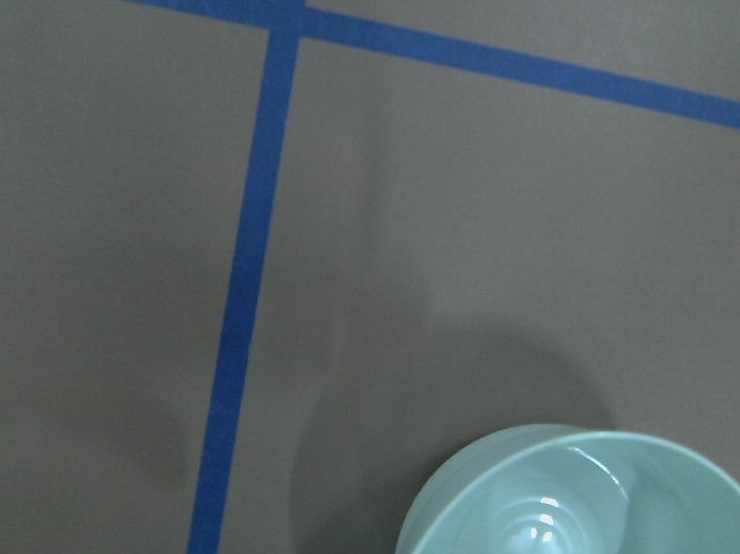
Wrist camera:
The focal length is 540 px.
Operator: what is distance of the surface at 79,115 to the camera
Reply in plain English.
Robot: Depth: 16.8 centimeters.
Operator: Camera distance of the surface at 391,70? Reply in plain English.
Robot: About 17.9 centimeters from the camera.
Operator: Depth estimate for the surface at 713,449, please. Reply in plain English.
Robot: The surface at 713,449 sits about 19.8 centimeters away.
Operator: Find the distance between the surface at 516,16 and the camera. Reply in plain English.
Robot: Estimated at 18.3 centimeters.
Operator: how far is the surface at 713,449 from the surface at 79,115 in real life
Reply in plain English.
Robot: I'd say 24.7 centimeters.
